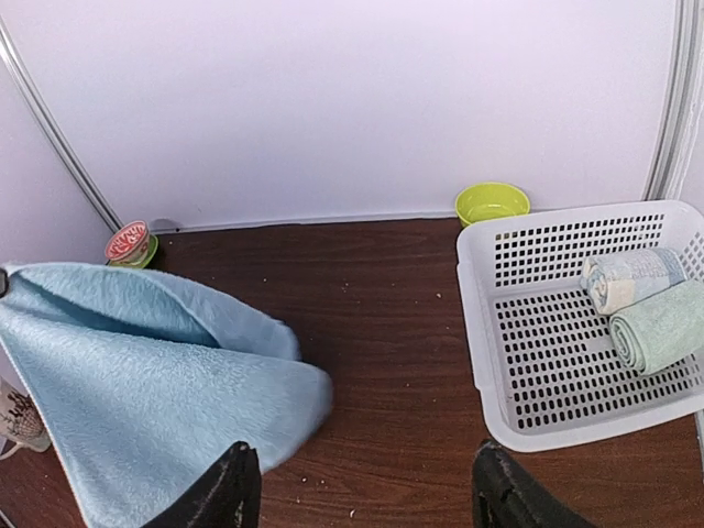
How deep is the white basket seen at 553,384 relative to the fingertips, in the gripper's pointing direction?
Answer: 21.6 cm along the approach axis.
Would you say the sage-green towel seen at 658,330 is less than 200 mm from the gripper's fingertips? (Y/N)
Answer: N
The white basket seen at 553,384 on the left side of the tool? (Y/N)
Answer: N
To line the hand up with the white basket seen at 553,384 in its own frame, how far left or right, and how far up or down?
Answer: In the gripper's own frame, pointing the fingers straight at the white basket seen at 553,384 calls for a shift of 21.7 cm right and 18.4 cm down.
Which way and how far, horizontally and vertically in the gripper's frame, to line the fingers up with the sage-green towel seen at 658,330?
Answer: It's 32.1 cm right and 10.3 cm down in the gripper's frame.
